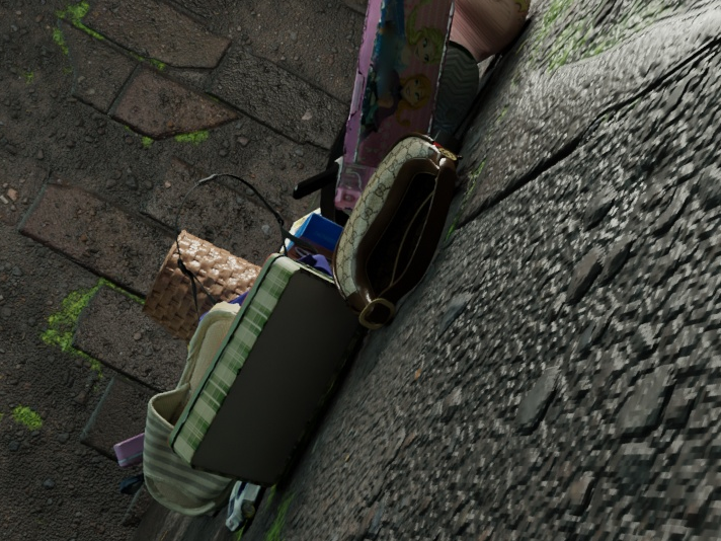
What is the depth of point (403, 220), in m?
0.757
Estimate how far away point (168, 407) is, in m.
0.911
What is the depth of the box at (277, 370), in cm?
85.1
